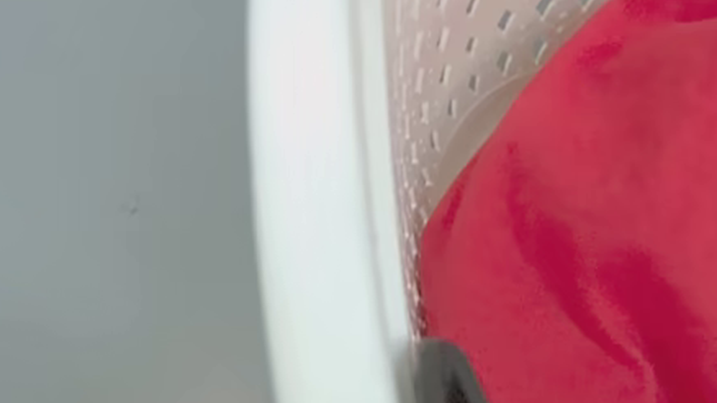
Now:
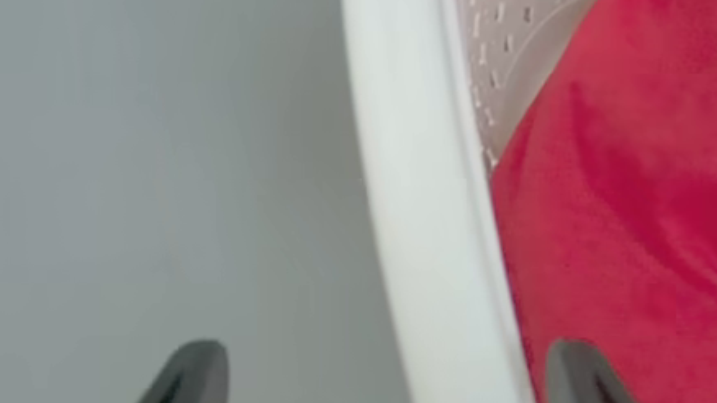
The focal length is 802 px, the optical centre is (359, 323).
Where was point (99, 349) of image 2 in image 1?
out of view
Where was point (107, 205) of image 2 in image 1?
out of view
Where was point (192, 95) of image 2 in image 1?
out of view
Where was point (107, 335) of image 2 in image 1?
out of view
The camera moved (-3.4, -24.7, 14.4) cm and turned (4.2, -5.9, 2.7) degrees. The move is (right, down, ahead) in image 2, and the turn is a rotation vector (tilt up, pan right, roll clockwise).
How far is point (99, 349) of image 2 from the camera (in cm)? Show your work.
In image 1: out of view, so can't triangulate
Depth ≈ 24.3 cm
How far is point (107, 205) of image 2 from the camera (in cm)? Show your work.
In image 1: out of view, so can't triangulate
Depth ≈ 24.5 cm
